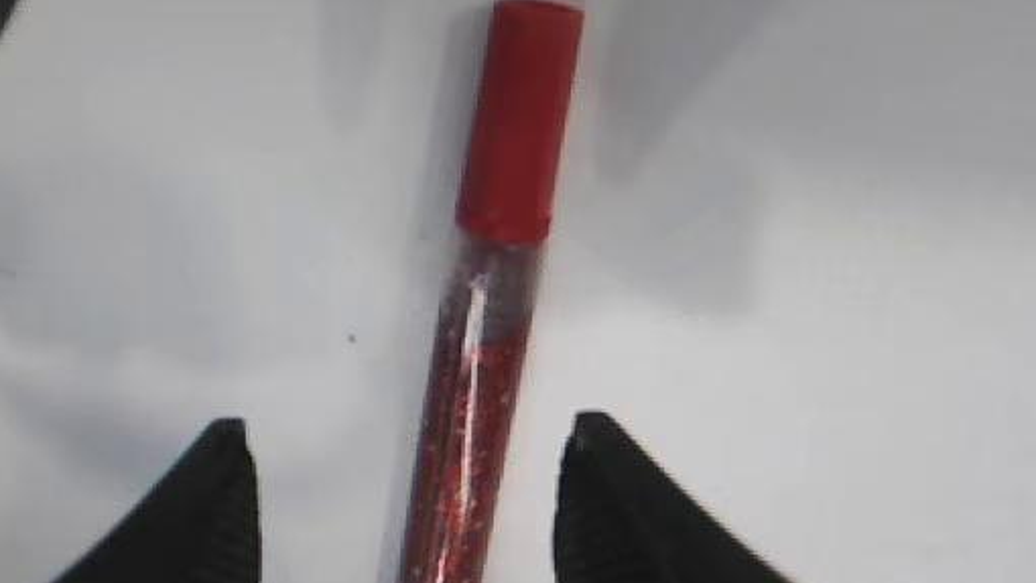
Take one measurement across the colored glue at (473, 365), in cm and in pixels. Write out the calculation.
Physical size ≈ 1.4 cm
Opposite edges: (430, 358), (521, 373)
Size in the image = √((521 − 430)² + (373 − 358)²) = 92 px
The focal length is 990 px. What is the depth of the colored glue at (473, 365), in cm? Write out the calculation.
Depth = focal length × physical size ÷ size in the image = 990 × 1.4 ÷ 92 = 15.1 cm
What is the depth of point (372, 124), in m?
0.152
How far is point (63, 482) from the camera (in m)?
0.190
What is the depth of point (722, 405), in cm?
15.4
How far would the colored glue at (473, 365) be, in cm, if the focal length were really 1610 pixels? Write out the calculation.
Depth = focal length × physical size ÷ size in the image = 1610 × 1.4 ÷ 92 = 24.5 cm
